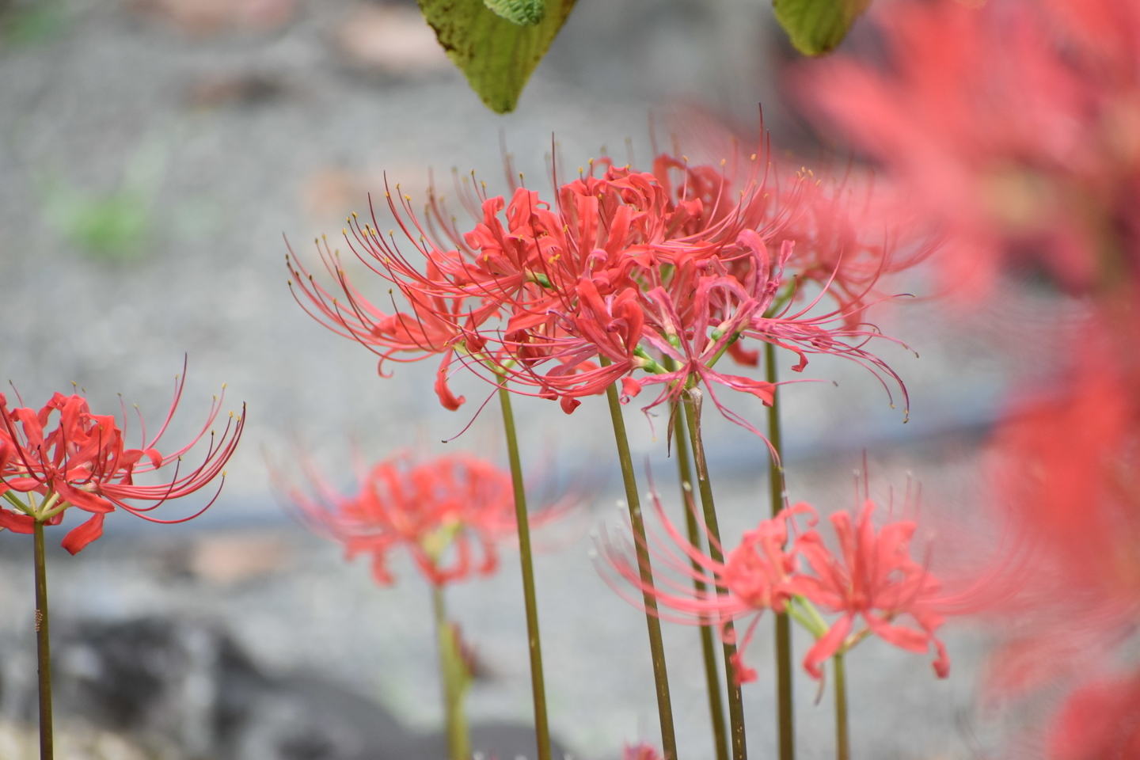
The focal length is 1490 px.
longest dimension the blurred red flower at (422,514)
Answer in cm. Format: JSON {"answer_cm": 16.5}
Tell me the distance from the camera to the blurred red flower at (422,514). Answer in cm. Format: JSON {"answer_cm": 92.6}
